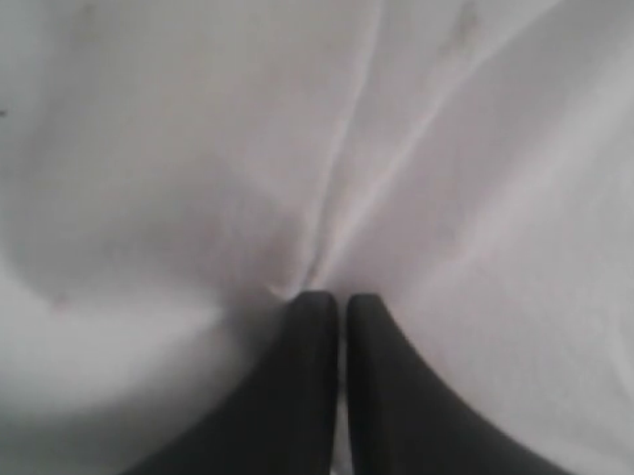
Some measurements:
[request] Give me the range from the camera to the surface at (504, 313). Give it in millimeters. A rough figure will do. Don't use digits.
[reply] one hundred forty-one millimetres
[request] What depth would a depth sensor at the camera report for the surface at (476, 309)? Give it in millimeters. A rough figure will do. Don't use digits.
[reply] one hundred thirty-nine millimetres
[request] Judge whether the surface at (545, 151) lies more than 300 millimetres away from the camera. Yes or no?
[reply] no
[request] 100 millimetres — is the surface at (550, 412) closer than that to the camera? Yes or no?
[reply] no
